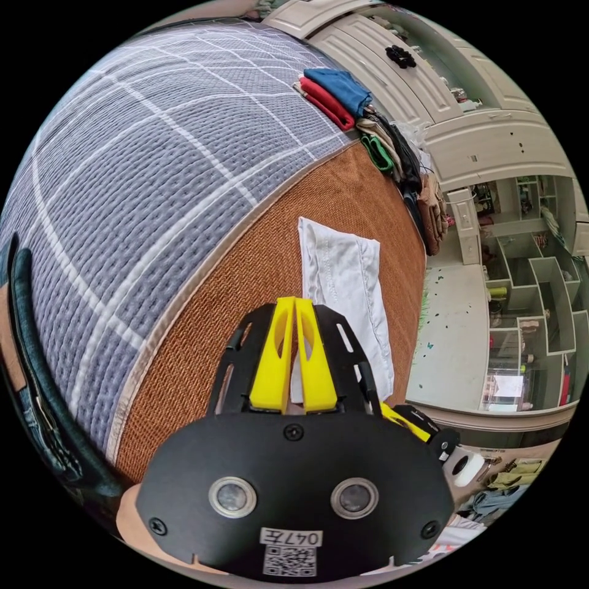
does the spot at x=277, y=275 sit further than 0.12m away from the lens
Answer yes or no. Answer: Yes.
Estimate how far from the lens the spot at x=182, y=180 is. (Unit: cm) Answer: ~16.9cm.
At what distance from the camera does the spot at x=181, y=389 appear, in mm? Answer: ~161mm.
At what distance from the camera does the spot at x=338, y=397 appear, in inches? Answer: ~2.5in.
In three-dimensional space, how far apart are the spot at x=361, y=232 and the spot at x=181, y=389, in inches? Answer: ~19.5in.
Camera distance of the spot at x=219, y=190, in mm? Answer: ~203mm.
